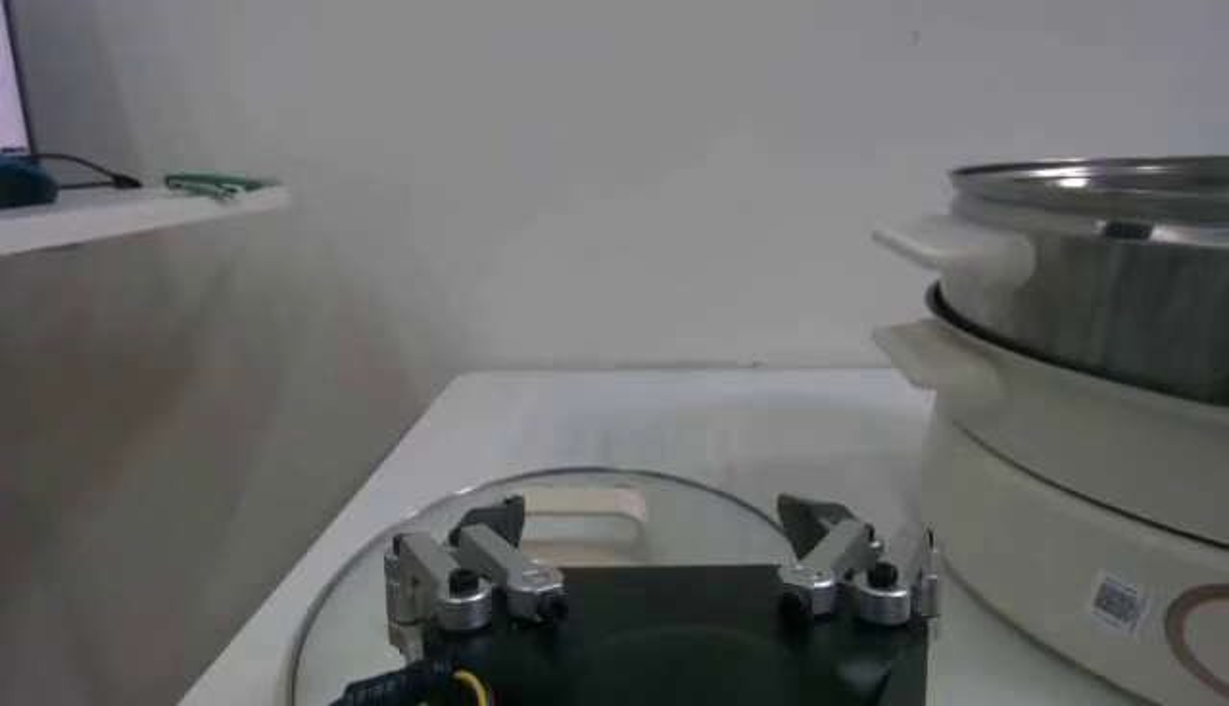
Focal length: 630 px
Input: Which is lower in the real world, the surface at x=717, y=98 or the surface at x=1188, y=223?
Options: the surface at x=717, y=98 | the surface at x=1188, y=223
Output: the surface at x=1188, y=223
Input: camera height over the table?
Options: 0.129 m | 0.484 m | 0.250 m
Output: 0.250 m
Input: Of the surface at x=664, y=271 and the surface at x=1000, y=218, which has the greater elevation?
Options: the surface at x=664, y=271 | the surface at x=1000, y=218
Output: the surface at x=1000, y=218
